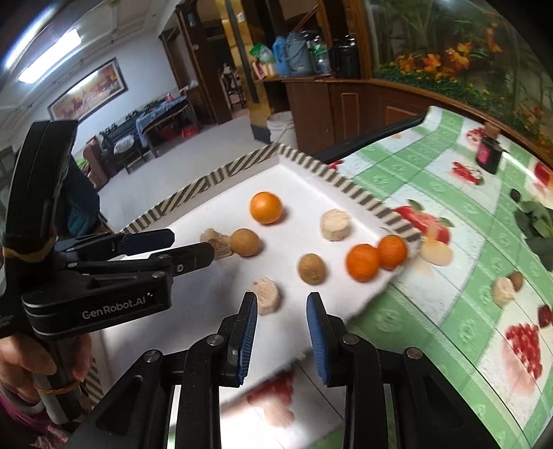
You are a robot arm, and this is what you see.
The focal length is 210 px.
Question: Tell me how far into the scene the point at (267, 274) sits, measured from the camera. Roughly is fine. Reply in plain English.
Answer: Somewhere near 194 millimetres.

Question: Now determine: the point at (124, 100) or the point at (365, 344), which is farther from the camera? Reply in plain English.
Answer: The point at (124, 100) is the farther one.

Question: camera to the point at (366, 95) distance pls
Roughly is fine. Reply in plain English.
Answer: It's 1001 millimetres away.

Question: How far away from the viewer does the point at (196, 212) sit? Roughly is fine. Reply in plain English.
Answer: It's 261 millimetres away.

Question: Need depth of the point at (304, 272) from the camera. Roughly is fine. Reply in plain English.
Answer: 172 millimetres from the camera.

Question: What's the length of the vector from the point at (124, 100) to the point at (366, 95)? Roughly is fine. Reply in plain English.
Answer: Looks like 4749 millimetres.

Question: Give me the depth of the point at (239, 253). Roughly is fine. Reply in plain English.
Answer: Somewhere near 201 millimetres.

